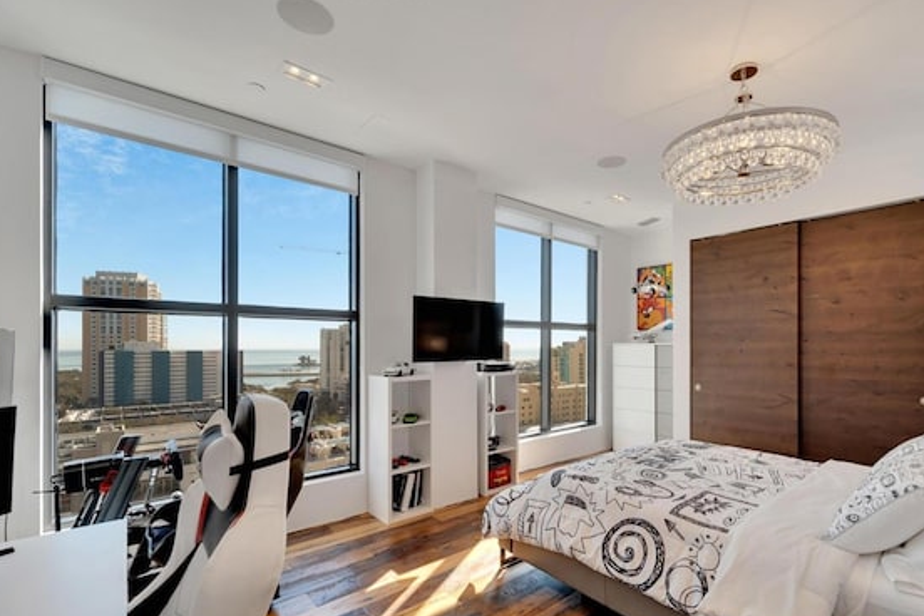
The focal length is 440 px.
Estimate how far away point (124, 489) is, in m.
1.915
